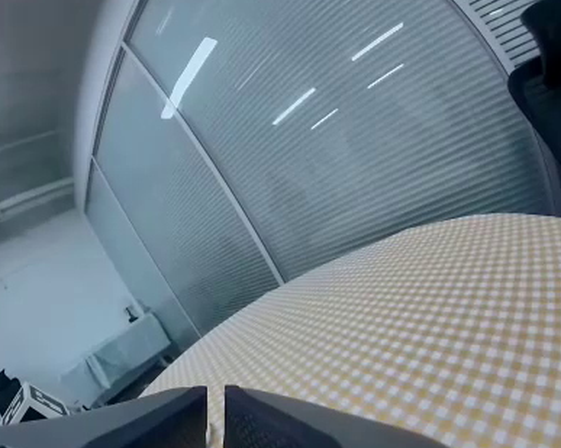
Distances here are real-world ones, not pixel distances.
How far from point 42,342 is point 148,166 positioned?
7.830ft

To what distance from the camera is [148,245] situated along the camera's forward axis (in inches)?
62.89

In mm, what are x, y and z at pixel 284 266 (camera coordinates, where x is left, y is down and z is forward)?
(-24, 194, 1039)

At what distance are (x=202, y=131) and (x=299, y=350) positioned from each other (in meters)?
1.029

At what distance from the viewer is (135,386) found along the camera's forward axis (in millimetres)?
1715

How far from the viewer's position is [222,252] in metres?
1.203

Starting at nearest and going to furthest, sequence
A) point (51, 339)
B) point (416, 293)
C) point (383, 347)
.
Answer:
point (383, 347) < point (416, 293) < point (51, 339)

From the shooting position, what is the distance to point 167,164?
1.195 meters

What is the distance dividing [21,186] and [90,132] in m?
1.778

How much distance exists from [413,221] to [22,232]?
365.4 centimetres

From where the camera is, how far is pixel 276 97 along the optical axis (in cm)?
83.0

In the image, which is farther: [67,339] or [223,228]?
[67,339]

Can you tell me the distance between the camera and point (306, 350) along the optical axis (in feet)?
1.131

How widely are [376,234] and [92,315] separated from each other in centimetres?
293.2

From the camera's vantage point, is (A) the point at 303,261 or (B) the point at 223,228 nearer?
(A) the point at 303,261

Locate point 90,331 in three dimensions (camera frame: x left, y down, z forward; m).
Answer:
(2.202, 1.186, 1.740)

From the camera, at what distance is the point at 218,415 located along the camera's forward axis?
0.818ft

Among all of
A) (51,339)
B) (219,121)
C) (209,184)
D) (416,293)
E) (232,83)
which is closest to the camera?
(416,293)

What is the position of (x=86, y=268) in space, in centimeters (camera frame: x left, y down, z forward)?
(238.3, 44.4, 201.7)

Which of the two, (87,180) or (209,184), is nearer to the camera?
(209,184)

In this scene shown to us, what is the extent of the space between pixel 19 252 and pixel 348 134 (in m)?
3.380

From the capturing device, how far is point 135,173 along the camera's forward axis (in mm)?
1376

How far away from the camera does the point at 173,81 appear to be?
3.264 feet
